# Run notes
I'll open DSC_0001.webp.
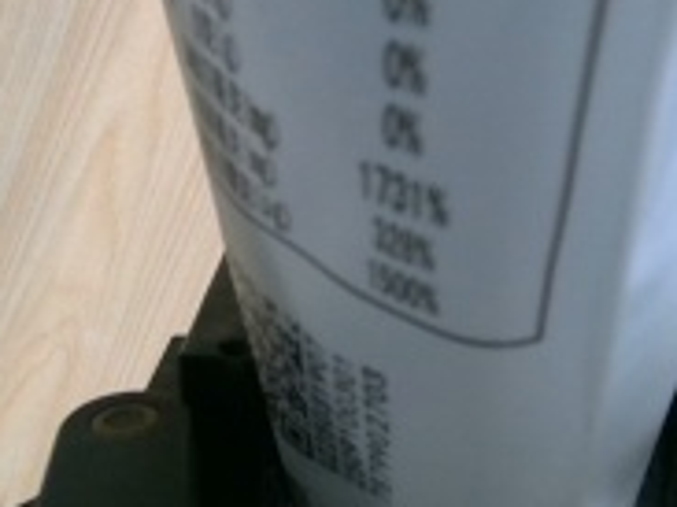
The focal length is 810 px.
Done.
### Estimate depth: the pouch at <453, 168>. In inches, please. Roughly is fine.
About 2 inches.

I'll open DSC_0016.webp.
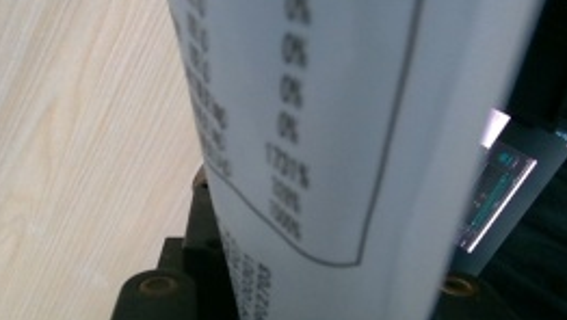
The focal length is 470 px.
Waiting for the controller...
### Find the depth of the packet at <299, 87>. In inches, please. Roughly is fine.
About 2 inches.

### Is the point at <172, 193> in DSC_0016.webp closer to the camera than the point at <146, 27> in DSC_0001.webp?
No.

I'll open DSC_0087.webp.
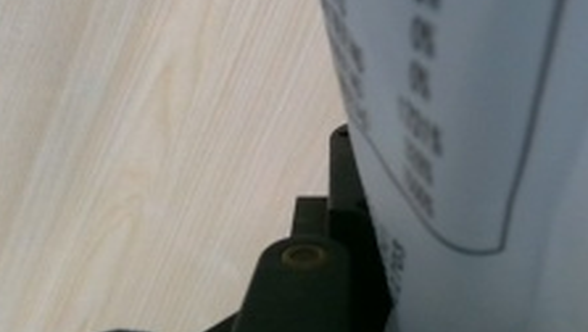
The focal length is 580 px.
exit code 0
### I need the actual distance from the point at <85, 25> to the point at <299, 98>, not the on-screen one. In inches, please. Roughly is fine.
About 7 inches.

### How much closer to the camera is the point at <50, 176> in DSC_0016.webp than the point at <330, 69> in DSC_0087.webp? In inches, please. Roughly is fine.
6 inches.

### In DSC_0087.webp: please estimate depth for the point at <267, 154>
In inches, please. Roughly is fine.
About 16 inches.

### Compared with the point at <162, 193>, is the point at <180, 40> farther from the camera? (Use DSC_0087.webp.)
No.

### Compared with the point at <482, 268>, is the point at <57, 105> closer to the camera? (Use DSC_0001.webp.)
No.

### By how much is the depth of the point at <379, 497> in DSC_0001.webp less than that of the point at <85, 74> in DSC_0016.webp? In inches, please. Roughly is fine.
7 inches.

